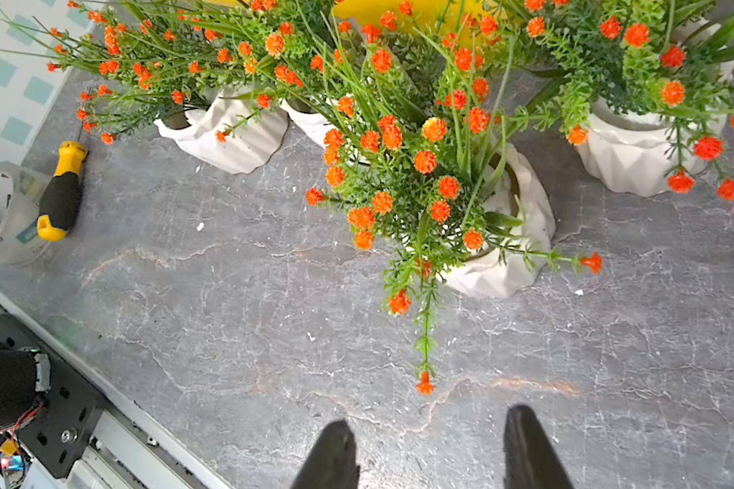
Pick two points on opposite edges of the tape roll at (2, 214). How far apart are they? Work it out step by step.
True size: about 10.3 cm
Edges: (2, 163), (2, 262)
Size in the image = 262 - 163 = 99 px
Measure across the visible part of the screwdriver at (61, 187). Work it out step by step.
True size: about 10.9 cm
Edges: (53, 241), (69, 140)
Size in the image = sqrt((69 - 53)^2 + (241 - 140)^2) = 102 px
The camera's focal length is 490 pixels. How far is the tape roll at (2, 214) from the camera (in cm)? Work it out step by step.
Distance = focal length * true size / size in the image = 490 * 10.3 / 99 = 51.0 cm
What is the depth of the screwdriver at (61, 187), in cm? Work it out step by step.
Distance = focal length * true size / size in the image = 490 * 10.9 / 102 = 52.4 cm
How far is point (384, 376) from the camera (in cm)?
35.2
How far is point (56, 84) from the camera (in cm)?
70.1
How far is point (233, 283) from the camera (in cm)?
43.2
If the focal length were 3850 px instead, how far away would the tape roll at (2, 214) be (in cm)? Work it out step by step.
Distance = focal length * true size / size in the image = 3850 * 10.3 / 99 = 400.6 cm
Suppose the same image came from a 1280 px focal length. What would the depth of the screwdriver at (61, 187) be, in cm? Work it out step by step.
Distance = focal length * true size / size in the image = 1280 * 10.9 / 102 = 136.8 cm
